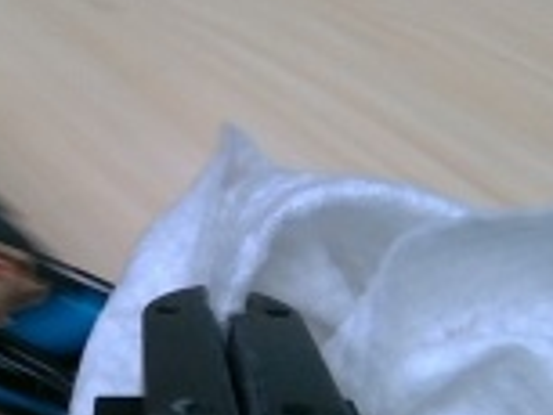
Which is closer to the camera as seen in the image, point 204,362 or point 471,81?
point 204,362

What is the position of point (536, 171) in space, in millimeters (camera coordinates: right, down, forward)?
(77, -10, 259)

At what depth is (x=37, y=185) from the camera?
23.6cm

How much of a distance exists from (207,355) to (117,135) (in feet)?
0.591

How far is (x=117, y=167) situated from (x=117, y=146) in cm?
1.0

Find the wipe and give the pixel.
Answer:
[471,351]

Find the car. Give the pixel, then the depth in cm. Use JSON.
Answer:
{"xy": [5, 337], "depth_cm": 13.0}

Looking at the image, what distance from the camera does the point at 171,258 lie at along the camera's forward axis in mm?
116

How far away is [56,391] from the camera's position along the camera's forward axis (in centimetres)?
12.1

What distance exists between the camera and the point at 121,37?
0.968 ft

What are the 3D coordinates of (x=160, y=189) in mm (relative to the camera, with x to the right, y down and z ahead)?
(-36, -5, 240)

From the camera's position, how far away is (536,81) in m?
0.293

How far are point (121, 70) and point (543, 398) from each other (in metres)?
0.197

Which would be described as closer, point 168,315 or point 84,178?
point 168,315

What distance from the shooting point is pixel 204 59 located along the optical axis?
0.288 m

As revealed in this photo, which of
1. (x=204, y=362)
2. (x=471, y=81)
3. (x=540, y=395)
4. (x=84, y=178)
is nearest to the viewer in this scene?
(x=204, y=362)

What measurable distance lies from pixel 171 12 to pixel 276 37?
0.141ft

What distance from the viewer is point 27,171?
240 millimetres

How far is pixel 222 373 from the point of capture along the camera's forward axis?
8.2 cm
